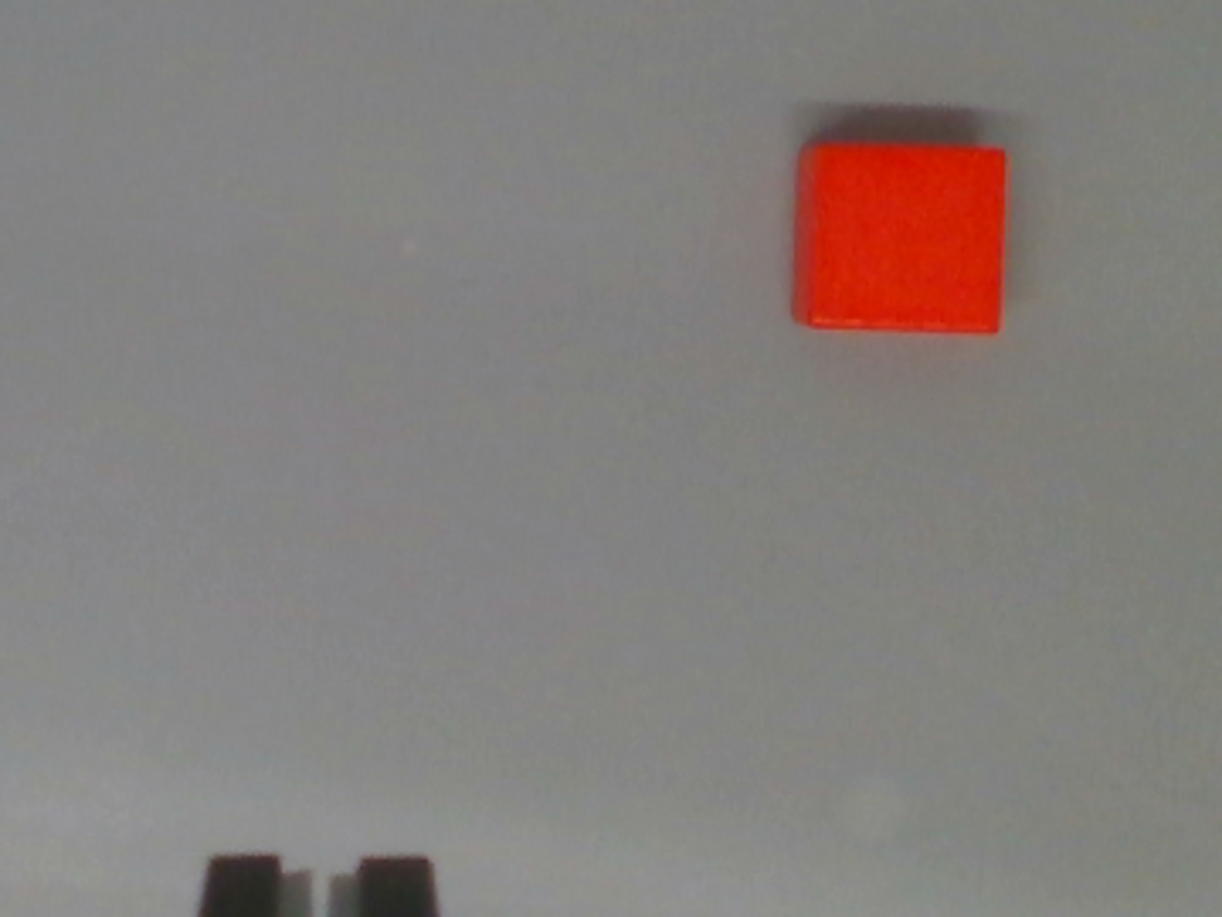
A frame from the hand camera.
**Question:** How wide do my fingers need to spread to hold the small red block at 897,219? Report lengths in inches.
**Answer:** 1.9 in.

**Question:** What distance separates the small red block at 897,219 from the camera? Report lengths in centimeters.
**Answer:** 49.0 cm.

